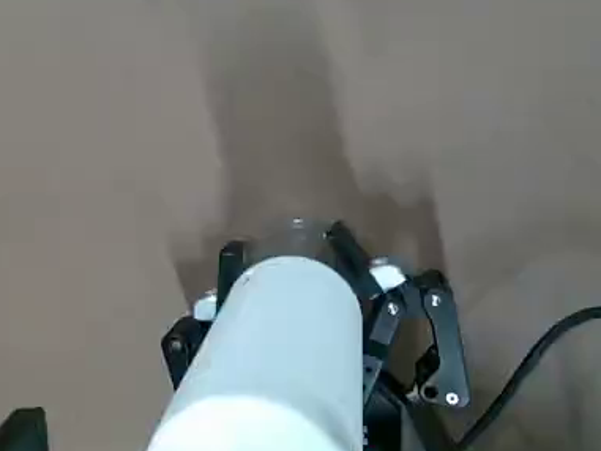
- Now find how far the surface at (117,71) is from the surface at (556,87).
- The distance is about 21.2 centimeters.
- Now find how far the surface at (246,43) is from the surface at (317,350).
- The distance is about 16.9 centimeters.
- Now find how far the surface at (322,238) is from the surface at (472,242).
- The distance is about 8.1 centimeters.
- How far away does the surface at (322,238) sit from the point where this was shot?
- Its depth is about 29.4 centimeters.
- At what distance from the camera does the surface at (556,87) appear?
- Approximately 29.2 centimeters.
